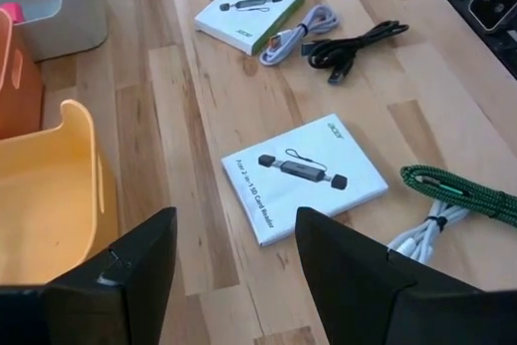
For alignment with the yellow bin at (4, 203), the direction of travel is left.
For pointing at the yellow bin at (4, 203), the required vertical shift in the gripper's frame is down.
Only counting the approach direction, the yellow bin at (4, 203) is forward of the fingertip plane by 0.176m.
